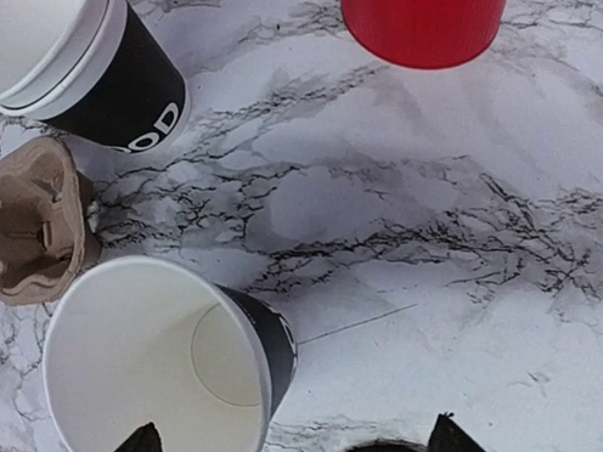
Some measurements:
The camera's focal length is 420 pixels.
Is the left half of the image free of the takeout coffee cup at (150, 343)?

no

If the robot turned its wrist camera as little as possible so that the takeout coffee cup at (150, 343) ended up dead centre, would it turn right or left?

left

